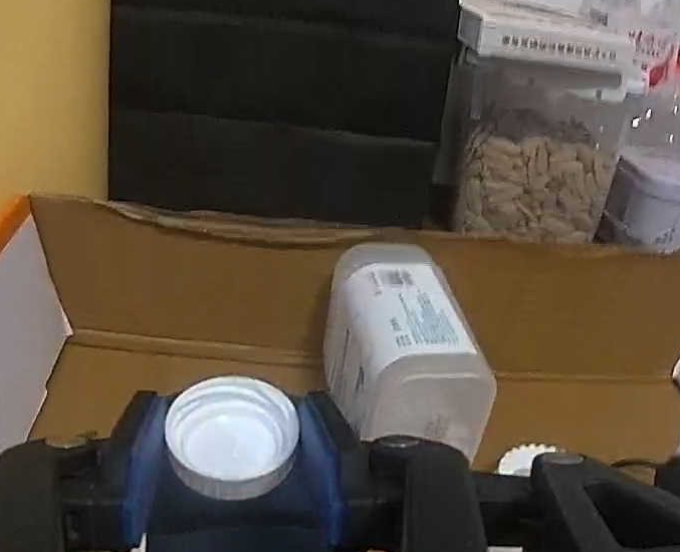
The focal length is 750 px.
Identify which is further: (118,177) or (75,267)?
(118,177)

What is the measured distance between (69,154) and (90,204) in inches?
1.92

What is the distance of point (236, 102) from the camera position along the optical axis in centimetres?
43.0

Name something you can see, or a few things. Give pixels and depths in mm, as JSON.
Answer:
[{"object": "open cardboard box", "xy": [591, 315], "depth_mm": 329}, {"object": "white cap", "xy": [232, 438], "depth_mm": 135}]

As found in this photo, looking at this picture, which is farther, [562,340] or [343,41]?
[343,41]

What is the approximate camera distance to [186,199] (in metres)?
0.451

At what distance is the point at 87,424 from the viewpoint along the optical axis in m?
0.272

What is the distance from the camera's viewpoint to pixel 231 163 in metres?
0.443

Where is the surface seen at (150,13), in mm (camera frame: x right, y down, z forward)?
(-107, -152, 404)

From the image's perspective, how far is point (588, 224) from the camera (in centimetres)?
46.6

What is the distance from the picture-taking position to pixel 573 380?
0.344m

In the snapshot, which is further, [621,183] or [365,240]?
[621,183]

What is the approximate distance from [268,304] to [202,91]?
6.78 inches

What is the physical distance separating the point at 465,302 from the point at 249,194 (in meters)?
0.182

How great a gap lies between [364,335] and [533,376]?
0.412ft

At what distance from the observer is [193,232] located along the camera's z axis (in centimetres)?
29.5

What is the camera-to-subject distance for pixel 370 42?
0.416 m

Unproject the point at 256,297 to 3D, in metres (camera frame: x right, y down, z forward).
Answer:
(-0.034, 0.009, 0.311)
